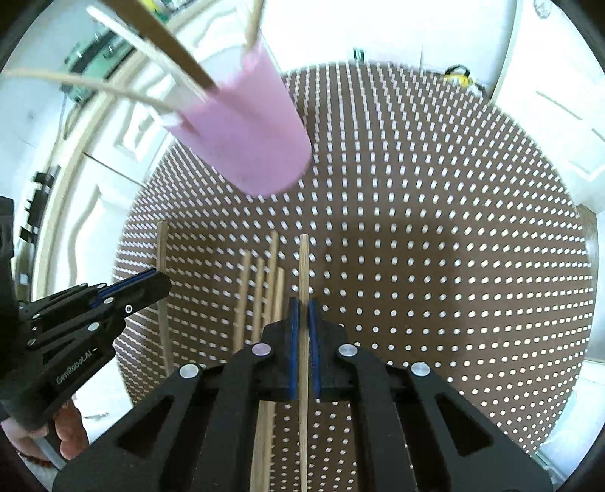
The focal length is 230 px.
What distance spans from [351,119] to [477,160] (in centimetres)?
10.6

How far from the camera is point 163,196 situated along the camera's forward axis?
213mm

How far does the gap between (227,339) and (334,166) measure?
14.8 cm

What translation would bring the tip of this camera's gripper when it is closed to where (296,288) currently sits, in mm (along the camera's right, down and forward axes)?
(-5, -10, 20)

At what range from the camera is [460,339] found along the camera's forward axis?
110 millimetres

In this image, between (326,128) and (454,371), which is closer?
(454,371)

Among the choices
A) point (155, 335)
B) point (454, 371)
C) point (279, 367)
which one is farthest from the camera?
point (155, 335)

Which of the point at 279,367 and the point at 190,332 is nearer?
the point at 279,367

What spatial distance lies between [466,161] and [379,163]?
6.9 centimetres

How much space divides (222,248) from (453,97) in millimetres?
240

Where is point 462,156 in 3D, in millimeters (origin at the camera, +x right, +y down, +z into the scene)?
(118, -67, 133)

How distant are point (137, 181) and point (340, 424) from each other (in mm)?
638

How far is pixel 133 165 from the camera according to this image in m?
0.445

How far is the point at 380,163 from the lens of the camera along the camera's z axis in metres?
0.151

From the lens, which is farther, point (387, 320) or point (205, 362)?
point (205, 362)

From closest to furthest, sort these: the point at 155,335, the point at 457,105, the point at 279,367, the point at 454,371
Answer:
the point at 279,367 < the point at 454,371 < the point at 457,105 < the point at 155,335

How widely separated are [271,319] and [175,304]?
3.64 inches

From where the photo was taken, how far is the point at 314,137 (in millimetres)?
172

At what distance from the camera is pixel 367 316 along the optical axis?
13.2 centimetres

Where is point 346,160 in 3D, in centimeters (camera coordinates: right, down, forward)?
(3.2, -6.4, 16.1)

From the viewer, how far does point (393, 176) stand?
0.146 m

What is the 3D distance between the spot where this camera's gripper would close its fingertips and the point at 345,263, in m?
0.039

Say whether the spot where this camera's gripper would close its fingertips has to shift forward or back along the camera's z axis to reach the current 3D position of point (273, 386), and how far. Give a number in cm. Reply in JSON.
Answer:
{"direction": "back", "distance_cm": 6.6}

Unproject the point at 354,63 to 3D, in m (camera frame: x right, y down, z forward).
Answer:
(0.054, -0.193, 0.184)

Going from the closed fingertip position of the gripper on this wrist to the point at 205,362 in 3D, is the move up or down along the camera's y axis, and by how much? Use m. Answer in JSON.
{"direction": "down", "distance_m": 0.054}

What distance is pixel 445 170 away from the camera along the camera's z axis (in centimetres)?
13.5

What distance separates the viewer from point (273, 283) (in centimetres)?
15.4
